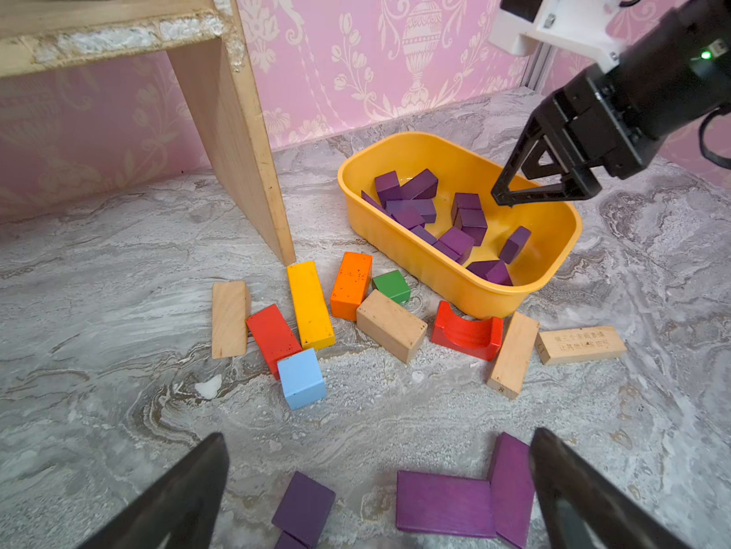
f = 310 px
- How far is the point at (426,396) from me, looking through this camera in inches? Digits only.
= 10.2
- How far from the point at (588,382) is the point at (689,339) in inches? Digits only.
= 5.0
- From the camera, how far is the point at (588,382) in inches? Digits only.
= 10.4
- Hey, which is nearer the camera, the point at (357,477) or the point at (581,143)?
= point at (581,143)
